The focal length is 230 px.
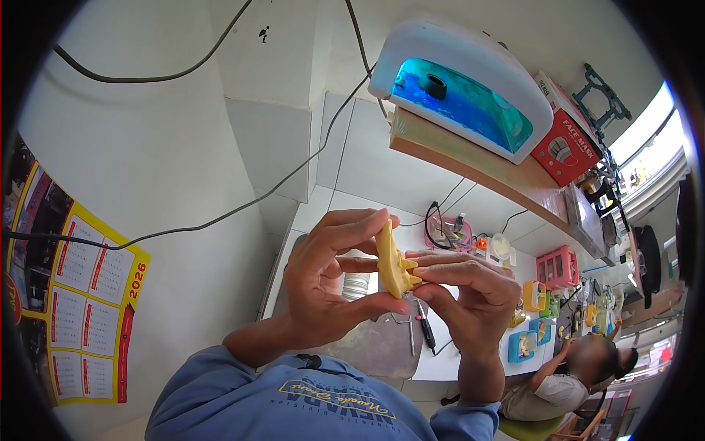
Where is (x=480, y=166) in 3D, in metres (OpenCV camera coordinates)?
(0.126, -0.061, 0.186)

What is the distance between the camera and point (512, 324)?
2.245 ft

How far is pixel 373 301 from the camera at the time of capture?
156 millimetres

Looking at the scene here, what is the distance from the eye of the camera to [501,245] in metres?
0.713

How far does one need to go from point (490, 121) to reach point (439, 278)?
0.698 feet

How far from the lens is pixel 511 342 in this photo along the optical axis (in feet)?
2.196

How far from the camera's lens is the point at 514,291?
0.441 feet

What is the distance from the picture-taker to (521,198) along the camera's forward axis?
0.640ft

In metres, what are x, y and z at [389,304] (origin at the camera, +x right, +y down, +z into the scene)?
(0.028, 0.051, 0.149)

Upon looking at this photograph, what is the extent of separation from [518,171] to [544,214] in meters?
0.065

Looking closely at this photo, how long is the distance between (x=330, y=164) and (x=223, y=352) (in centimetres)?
62.6

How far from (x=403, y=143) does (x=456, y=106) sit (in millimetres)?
105

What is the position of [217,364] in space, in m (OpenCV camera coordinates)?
(-0.189, 0.191, 0.239)

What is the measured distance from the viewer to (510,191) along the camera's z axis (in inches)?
7.61

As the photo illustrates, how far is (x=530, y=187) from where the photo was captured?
0.200 metres

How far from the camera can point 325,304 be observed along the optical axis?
0.548 ft

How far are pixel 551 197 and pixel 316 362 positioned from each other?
53.9 cm
